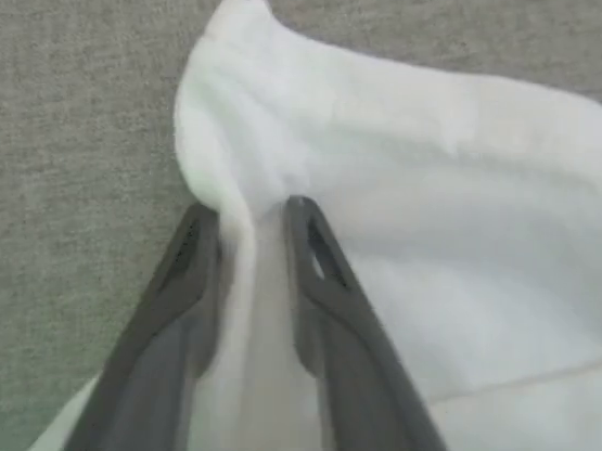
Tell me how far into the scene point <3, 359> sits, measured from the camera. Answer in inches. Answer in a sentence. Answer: Relative to the camera, point <3, 359> sits at a depth of 3.6 inches.
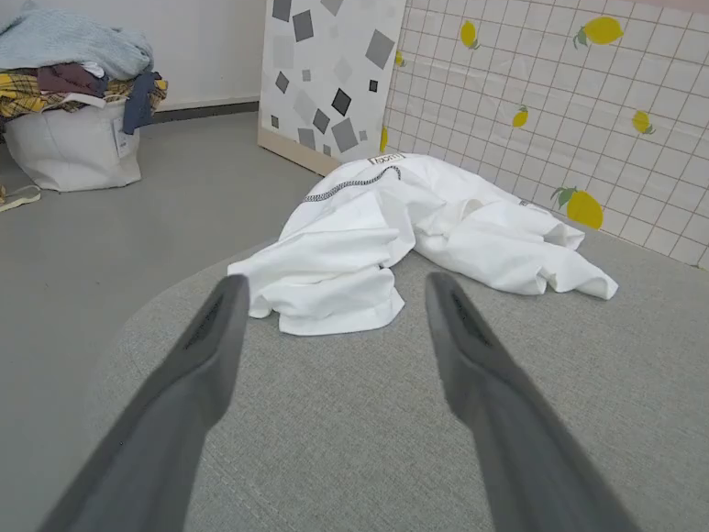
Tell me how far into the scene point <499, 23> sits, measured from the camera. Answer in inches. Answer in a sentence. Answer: Relative to the camera, point <499, 23> sits at a depth of 39.9 inches.
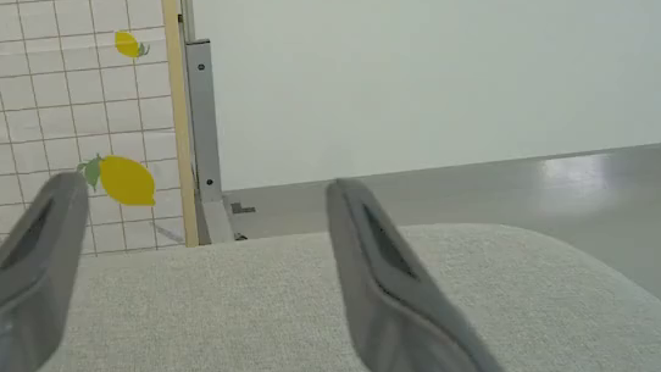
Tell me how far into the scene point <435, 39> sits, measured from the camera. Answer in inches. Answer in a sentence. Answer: Relative to the camera, point <435, 39> sits at a depth of 43.4 inches.
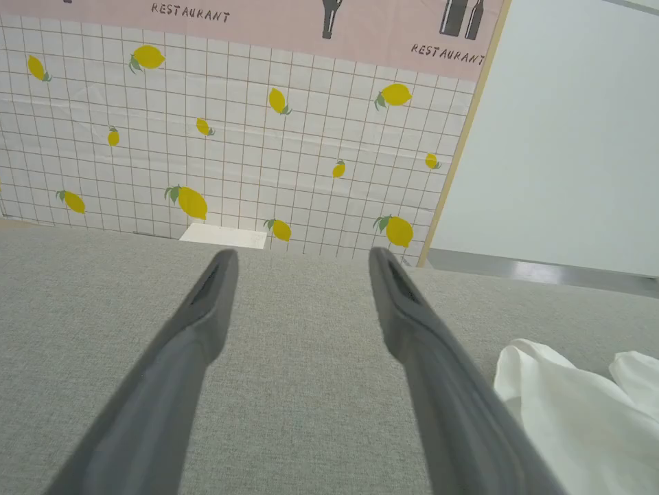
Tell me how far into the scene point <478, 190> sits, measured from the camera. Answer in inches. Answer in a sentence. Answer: Relative to the camera, point <478, 190> sits at a depth of 45.0 inches.
